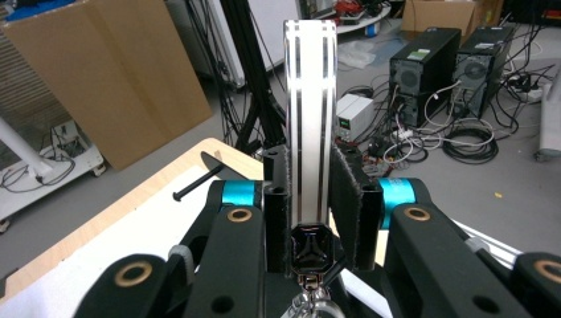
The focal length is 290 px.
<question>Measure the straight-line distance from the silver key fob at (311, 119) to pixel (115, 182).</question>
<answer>183.9cm</answer>
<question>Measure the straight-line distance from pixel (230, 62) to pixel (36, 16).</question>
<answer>94.5cm</answer>
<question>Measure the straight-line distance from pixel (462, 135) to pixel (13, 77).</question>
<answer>250.8cm</answer>
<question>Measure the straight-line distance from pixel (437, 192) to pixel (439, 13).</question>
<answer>147.1cm</answer>
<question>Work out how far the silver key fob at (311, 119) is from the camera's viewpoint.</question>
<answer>8.9cm</answer>
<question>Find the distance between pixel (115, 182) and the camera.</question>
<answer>165.1cm</answer>
